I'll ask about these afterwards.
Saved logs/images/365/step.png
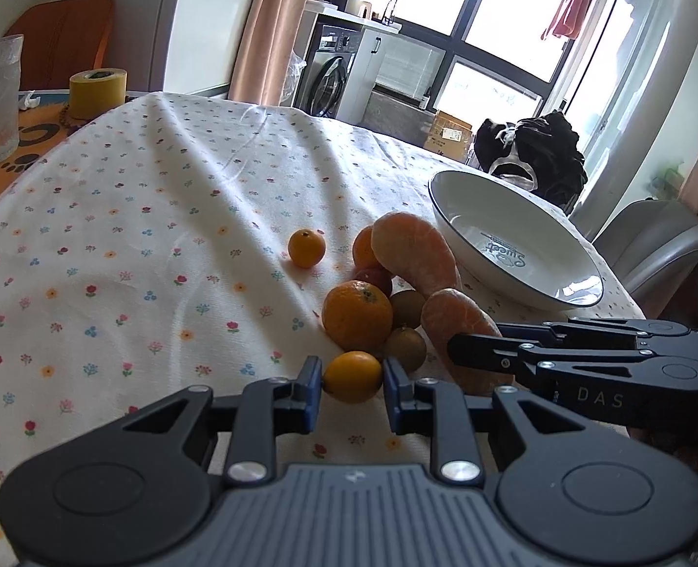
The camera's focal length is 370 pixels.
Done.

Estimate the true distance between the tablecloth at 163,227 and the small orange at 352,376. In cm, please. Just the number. 17.6
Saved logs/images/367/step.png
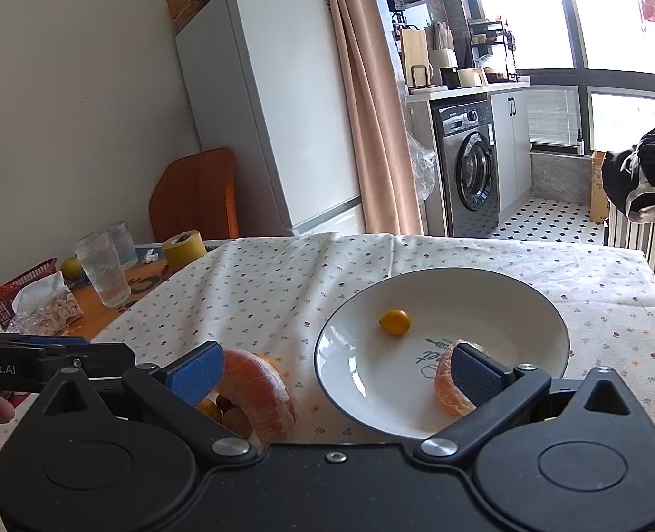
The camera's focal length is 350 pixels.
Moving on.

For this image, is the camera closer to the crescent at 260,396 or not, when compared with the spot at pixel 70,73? Yep
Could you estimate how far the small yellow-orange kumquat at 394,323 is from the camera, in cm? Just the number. 31.9
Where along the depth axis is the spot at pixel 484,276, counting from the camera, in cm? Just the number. 32.3
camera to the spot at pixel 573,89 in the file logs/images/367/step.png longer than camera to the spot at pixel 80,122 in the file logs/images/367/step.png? Yep
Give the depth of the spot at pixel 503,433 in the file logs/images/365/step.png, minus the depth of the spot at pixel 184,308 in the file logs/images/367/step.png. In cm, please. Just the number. -39.6
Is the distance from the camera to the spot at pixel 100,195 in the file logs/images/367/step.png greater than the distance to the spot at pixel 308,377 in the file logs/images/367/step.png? Yep
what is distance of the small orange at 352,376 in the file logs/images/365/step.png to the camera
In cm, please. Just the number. 13.1
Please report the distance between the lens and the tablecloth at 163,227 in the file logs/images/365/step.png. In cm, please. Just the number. 22.6
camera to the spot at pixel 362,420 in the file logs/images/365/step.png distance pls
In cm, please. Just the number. 17.0
